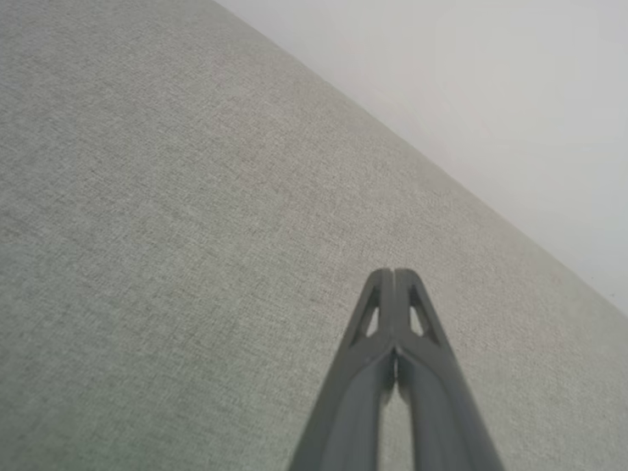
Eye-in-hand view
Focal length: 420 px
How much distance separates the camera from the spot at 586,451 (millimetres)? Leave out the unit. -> 232
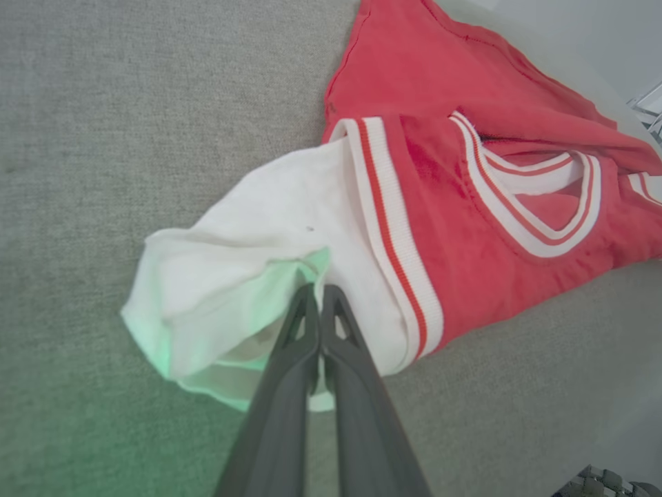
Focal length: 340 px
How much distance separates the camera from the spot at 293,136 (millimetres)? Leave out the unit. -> 144
